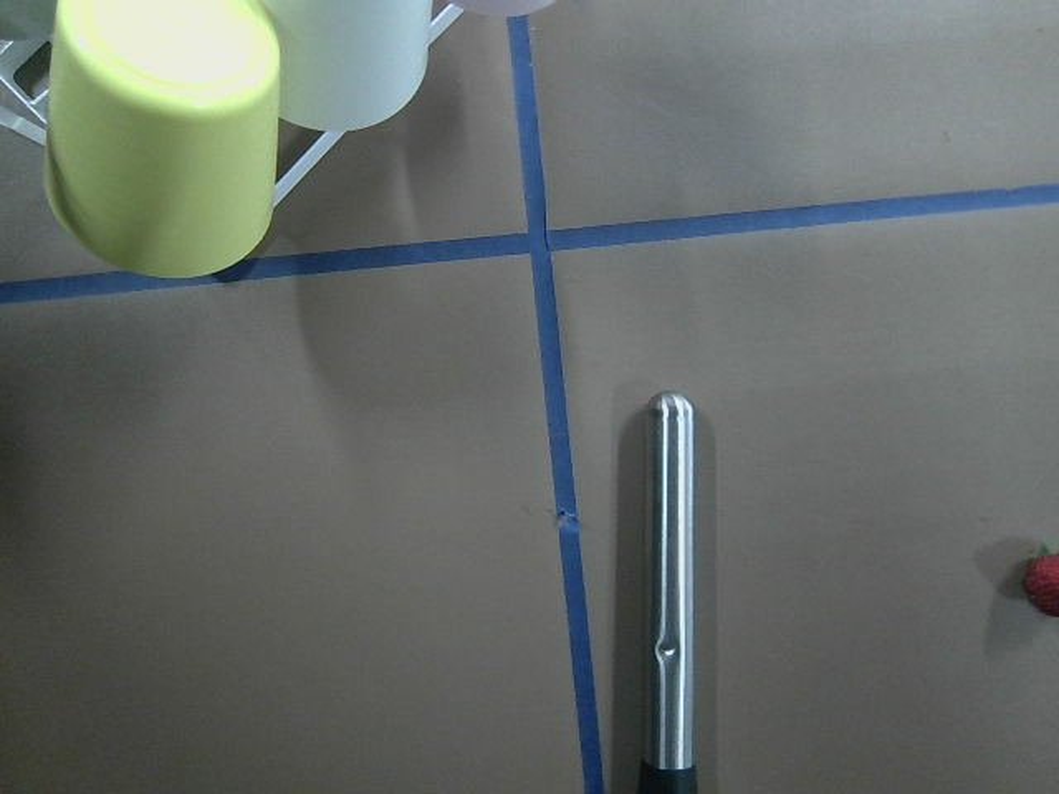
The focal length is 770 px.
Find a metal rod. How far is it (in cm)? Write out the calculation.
Location: (670, 660)
Edge pixels: (649, 581), (692, 581)
Apparent size = 692 - 649 = 43 px
True size: about 2.0 cm
Distance = focal length * true size / apparent size = 770 * 2.0 / 43 = 35.8 cm
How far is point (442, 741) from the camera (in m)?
0.369
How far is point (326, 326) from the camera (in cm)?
36.2
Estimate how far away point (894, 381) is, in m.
0.377
